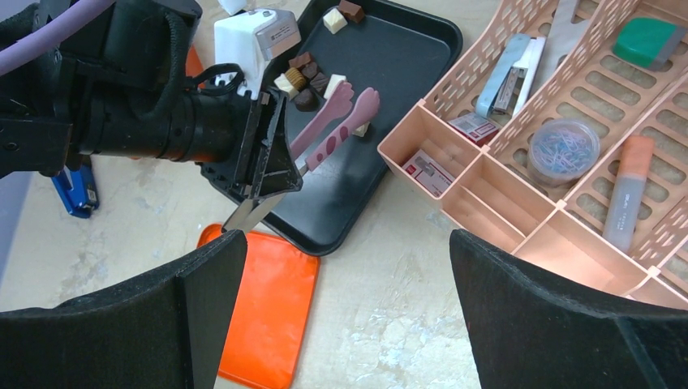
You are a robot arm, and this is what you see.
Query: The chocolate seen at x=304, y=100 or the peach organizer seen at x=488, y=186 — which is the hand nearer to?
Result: peach organizer
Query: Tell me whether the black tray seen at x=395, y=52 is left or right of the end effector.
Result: right
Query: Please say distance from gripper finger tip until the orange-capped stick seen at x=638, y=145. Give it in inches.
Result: 13.9
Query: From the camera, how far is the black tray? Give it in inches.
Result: 18.9
